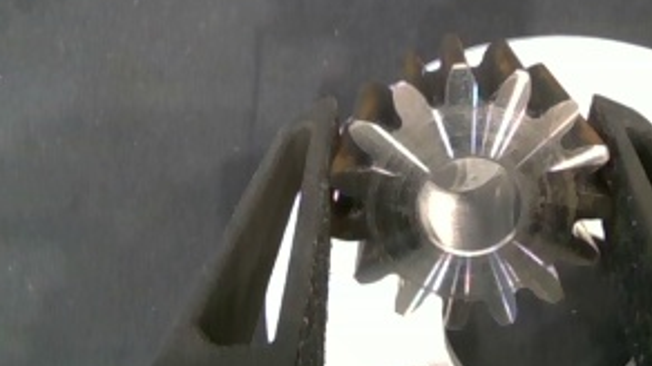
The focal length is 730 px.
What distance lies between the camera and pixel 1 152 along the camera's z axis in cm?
19.0

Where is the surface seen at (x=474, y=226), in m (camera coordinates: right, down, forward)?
(0.022, 0.006, 0.107)

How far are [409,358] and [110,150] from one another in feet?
0.294

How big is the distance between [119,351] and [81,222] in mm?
37

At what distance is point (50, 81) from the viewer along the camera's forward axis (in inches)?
7.16

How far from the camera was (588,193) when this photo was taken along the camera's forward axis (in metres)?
0.106

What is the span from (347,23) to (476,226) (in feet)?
0.245

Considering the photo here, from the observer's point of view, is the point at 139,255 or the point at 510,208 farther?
the point at 139,255

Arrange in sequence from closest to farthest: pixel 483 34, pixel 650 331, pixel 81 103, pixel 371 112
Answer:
pixel 650 331 → pixel 371 112 → pixel 483 34 → pixel 81 103

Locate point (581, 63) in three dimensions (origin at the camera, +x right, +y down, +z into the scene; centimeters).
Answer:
(5.6, -2.6, 15.4)

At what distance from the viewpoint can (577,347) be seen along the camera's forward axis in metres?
0.178

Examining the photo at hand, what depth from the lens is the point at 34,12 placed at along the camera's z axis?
0.178 meters

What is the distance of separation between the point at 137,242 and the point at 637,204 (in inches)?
5.20

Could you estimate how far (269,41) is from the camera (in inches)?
6.69

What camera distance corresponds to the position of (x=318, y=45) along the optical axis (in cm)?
16.8

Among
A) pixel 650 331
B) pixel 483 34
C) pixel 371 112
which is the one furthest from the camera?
pixel 483 34

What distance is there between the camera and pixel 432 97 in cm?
11.1

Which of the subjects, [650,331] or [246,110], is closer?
[650,331]

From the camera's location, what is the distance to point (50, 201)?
0.628 ft

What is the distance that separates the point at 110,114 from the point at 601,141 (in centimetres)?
12.1

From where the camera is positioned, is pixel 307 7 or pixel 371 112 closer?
pixel 371 112

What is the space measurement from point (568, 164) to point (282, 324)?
0.166ft

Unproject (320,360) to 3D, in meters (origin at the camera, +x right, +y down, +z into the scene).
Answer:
(0.000, 0.023, 0.094)
